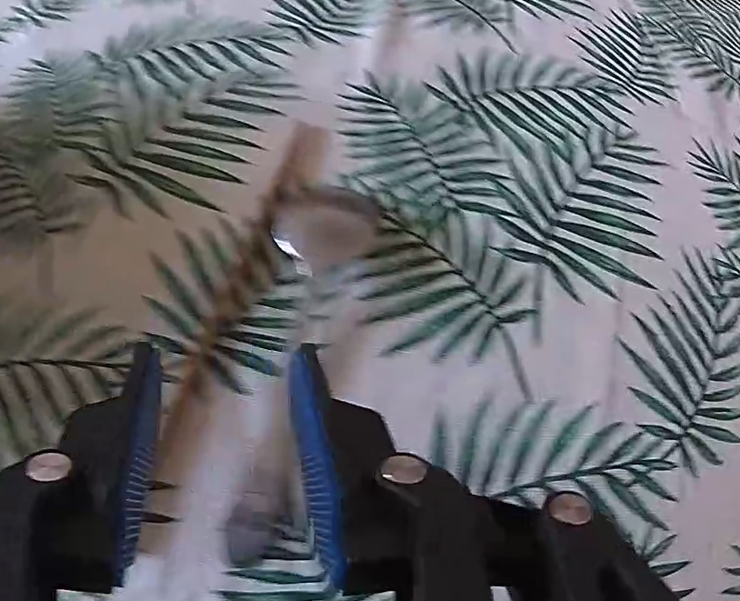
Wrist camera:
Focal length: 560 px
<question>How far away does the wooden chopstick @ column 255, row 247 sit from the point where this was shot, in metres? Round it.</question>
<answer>0.23m</answer>
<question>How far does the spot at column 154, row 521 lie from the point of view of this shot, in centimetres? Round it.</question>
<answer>18cm</answer>
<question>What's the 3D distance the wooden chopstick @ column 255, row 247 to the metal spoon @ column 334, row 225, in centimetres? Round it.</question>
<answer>3cm</answer>
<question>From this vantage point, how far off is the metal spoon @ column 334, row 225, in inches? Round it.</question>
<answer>9in</answer>
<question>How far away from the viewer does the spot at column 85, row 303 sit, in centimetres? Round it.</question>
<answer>21cm</answer>
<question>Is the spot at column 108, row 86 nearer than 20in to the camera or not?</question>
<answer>yes</answer>
